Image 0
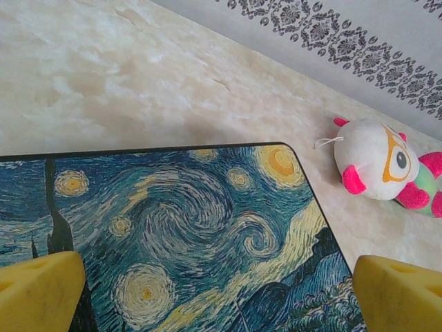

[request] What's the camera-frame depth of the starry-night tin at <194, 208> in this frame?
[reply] 0.179 m.
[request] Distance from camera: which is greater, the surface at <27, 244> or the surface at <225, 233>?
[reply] The surface at <225, 233>.
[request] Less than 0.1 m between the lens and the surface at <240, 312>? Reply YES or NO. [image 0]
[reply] NO.
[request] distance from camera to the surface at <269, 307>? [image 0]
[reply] 0.168 m.
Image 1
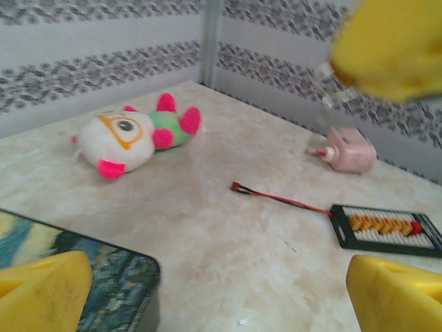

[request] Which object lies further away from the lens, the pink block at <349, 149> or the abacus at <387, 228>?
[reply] The pink block.
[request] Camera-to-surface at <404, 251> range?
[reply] 0.350 m.
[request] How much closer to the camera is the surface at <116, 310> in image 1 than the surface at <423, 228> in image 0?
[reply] 0.248 m.
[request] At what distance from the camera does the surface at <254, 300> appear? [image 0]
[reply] 0.167 m.
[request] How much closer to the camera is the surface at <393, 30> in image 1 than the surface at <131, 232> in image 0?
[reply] 0.071 m.
